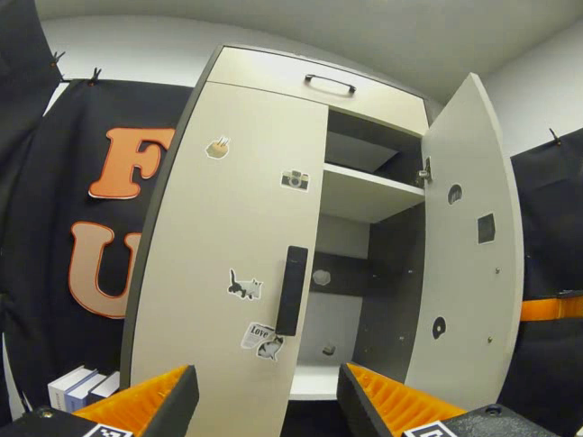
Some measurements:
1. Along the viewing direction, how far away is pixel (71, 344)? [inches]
25 in.
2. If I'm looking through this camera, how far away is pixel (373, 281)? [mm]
752 mm.
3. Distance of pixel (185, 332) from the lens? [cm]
37 cm.
